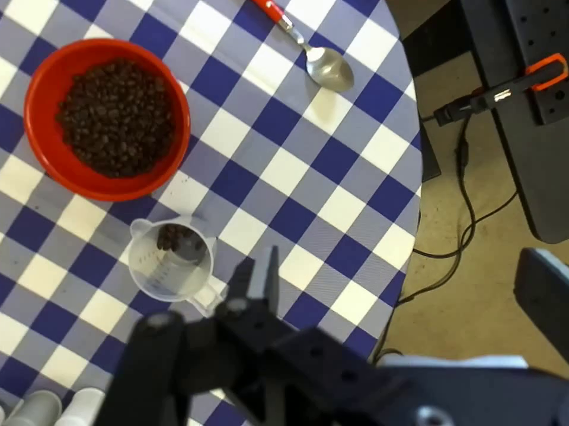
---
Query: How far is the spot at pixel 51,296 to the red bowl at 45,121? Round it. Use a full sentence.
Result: Taking depth into account, the spot at pixel 51,296 and the red bowl at 45,121 are 0.21 m apart.
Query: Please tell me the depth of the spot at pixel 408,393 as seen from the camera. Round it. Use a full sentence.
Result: The spot at pixel 408,393 sits 0.08 m from the camera.
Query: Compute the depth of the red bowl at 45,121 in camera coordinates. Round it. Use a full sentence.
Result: From where the picture was taken, the red bowl at 45,121 is about 0.46 m away.
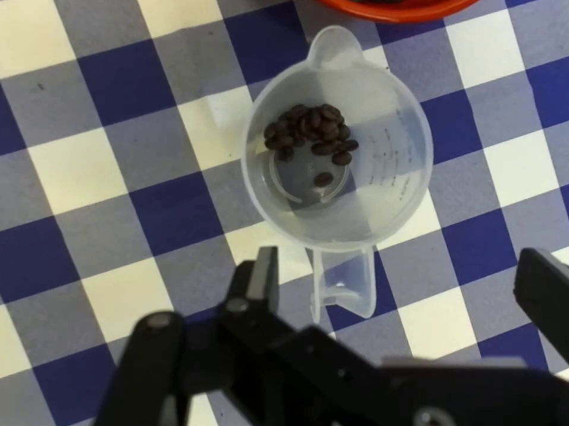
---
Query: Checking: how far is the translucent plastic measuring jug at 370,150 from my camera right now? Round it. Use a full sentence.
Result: Along the camera's viewing axis, the translucent plastic measuring jug at 370,150 is 0.27 m out.
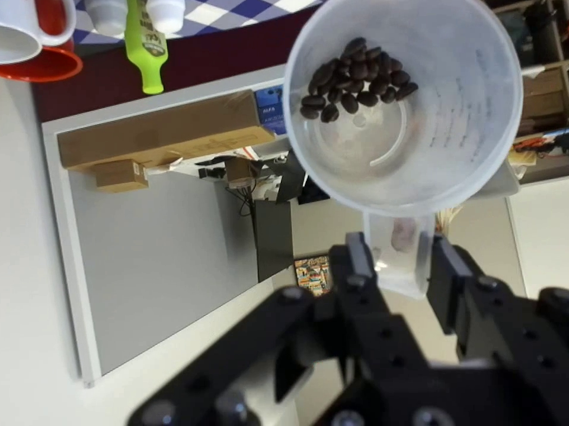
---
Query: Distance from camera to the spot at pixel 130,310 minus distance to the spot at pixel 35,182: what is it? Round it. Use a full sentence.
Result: How much farther the spot at pixel 130,310 is than the spot at pixel 35,182 from the camera: 0.16 m.
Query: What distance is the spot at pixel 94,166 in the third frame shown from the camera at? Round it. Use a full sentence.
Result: The spot at pixel 94,166 in the third frame shown is at a depth of 1.07 m.
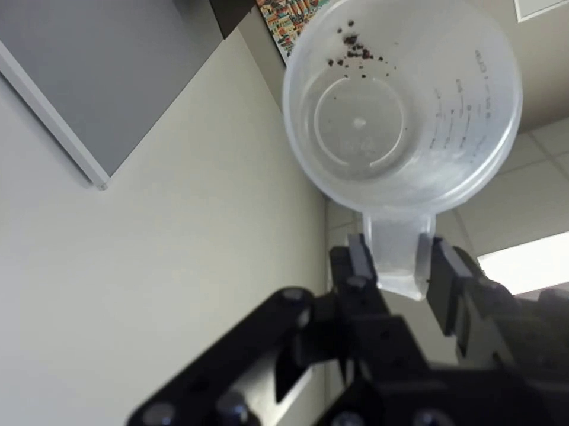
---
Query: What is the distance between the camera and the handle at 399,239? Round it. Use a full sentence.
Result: Along the camera's viewing axis, the handle at 399,239 is 0.17 m out.
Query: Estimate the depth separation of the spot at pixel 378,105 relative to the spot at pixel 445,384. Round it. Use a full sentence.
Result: The additional distance from the camera to the spot at pixel 378,105, beyond the spot at pixel 445,384, is 0.11 m.
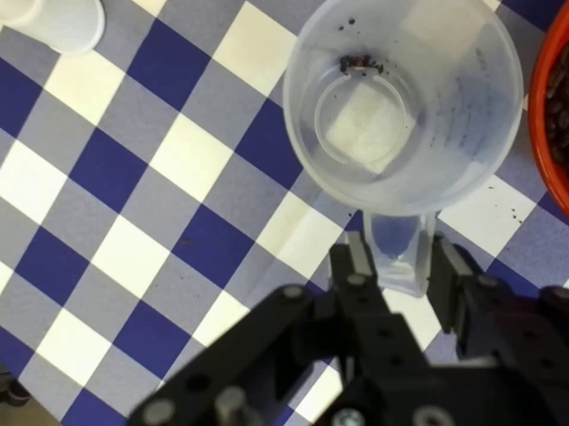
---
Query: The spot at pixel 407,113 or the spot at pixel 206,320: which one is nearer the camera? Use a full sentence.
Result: Between the spot at pixel 407,113 and the spot at pixel 206,320, the lens is nearest to the spot at pixel 407,113.
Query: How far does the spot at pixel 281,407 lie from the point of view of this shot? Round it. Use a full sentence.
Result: The distance between the camera and the spot at pixel 281,407 comes out to 0.11 m.
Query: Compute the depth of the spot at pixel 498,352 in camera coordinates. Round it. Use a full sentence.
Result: The camera is separated from the spot at pixel 498,352 by 0.09 m.
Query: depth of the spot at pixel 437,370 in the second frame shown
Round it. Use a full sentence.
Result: The camera is separated from the spot at pixel 437,370 in the second frame shown by 0.09 m.
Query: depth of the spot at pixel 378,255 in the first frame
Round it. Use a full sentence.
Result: The picture puts the spot at pixel 378,255 in the first frame at a depth of 0.52 m.
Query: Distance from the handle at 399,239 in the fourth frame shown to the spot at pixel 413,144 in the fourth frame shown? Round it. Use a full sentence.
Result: The real-world distance between the spot at pixel 413,144 in the fourth frame shown and the handle at 399,239 in the fourth frame shown is approximately 0.05 m.
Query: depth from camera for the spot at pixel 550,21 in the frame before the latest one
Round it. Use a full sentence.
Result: Looking through the camera, the spot at pixel 550,21 in the frame before the latest one is about 2.78 m away.
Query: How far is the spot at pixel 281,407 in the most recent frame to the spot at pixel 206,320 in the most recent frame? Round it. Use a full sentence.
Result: The distance from the spot at pixel 281,407 in the most recent frame to the spot at pixel 206,320 in the most recent frame is 0.20 m.
